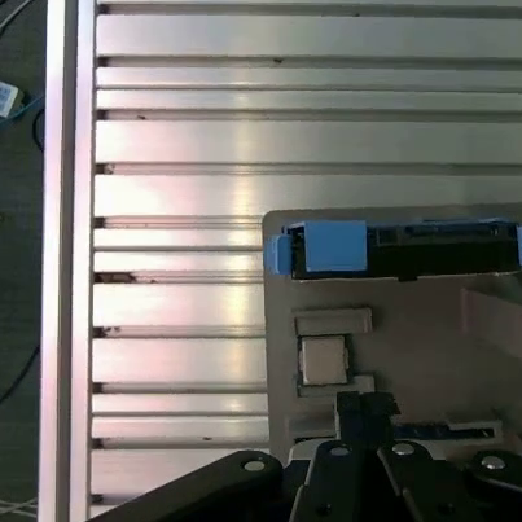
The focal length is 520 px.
Does moving the disk to the image centre require increasing its x-coordinate?
No
Of the chip at pixel 325,359 and the disk, is the chip at pixel 325,359 the one that isn't nearer the camera?
Yes
If the camera fired its flash, would the disk catch more of that light than the chip at pixel 325,359?
Yes
Facing the camera, which way do I nudge the chip at pixel 325,359 so it gets nearer the disk, my left or right?
Left
If pixels are streamed from the bottom row upward, does the disk arrive after the chip at pixel 325,359?
Yes
